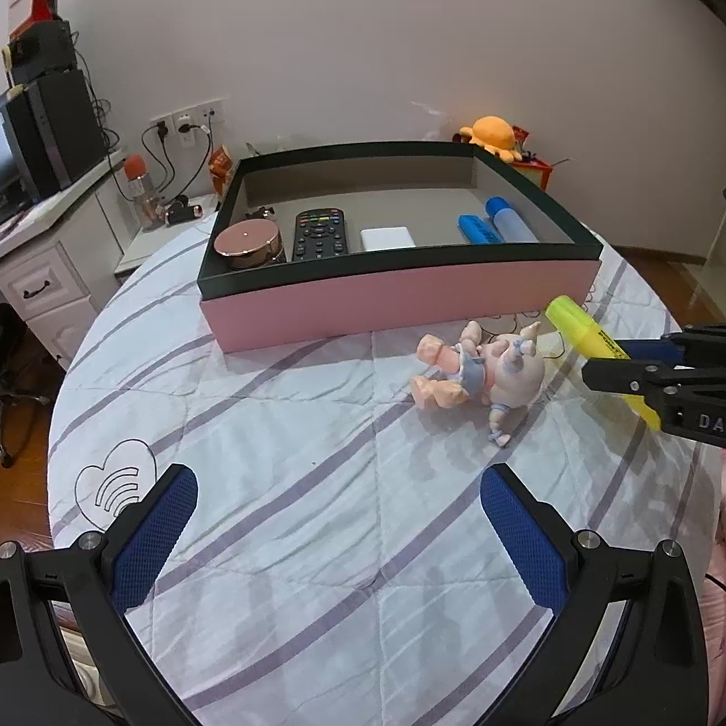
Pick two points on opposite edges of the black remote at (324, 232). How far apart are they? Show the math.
Actual size ≈ 4.3 cm
Opposite edges: (293, 236), (345, 231)
Size in the image = √((345 − 293)² + (236 − 231)²) = 52 px
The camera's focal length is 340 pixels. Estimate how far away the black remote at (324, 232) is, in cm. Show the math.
Distance = focal length × actual size / size in the image = 340 × 4.3 / 52 = 28.1 cm
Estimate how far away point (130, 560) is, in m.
0.06
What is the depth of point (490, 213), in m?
0.28
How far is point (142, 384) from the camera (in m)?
0.20
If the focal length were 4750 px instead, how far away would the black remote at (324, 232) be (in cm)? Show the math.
Distance = focal length × actual size / size in the image = 4750 × 4.3 / 52 = 392.8 cm
